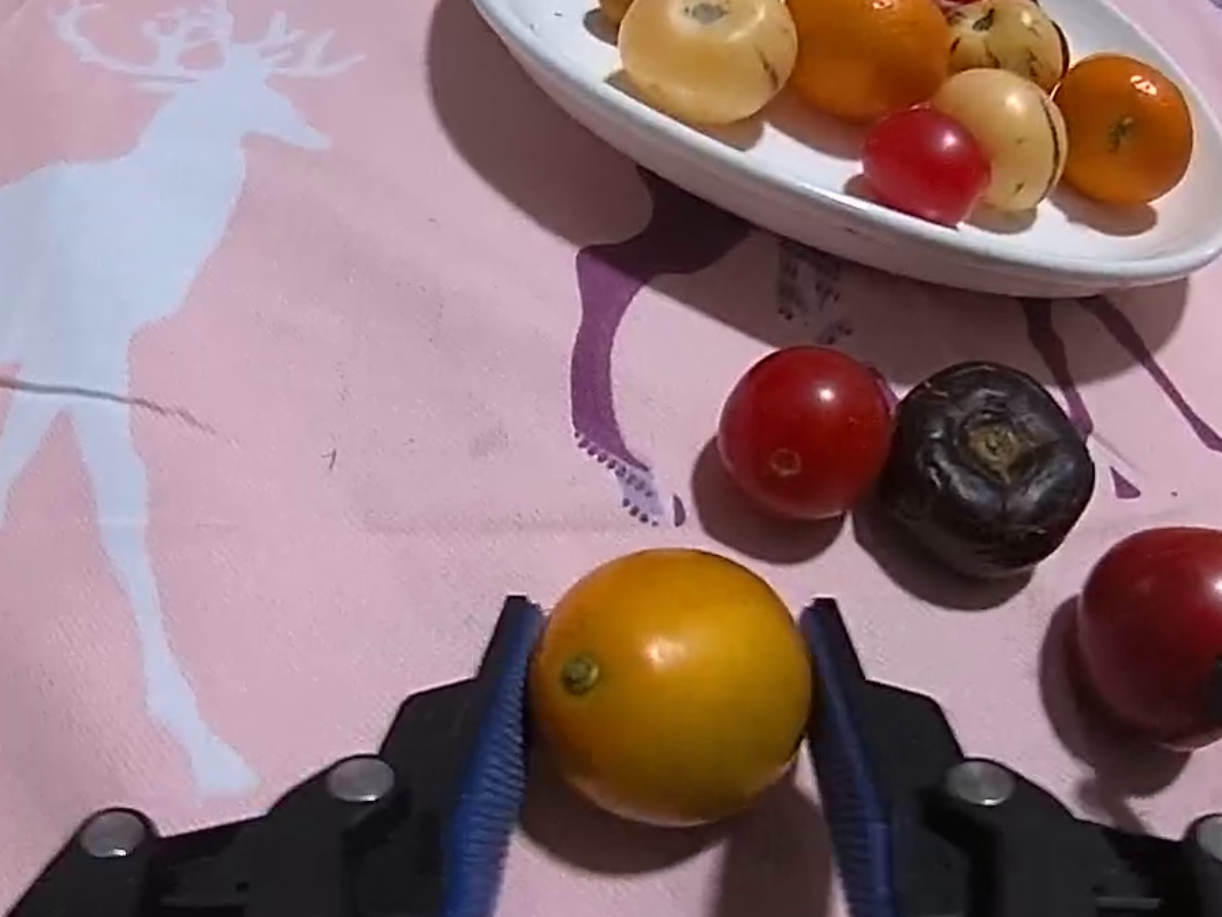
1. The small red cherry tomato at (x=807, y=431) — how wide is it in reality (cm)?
Close to 2.8 cm.
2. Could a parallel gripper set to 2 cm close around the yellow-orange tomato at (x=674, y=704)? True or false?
False
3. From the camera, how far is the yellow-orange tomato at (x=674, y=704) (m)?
I'd say 0.094 m.
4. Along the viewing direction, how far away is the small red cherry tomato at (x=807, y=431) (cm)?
About 13.2 cm.
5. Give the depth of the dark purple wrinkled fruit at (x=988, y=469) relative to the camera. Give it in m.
Its depth is about 0.139 m.
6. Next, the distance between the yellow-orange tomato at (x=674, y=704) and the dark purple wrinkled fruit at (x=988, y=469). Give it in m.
Straight line: 0.075 m.
